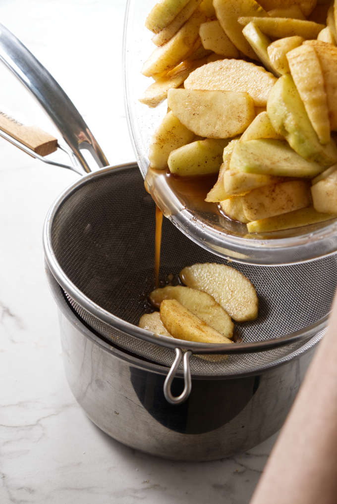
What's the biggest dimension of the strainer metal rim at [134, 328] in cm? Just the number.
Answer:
17.5
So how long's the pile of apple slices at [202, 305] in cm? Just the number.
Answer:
9.4
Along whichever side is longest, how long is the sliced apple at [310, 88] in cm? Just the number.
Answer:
5.4
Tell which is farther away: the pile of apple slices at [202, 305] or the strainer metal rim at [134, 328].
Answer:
pile of apple slices
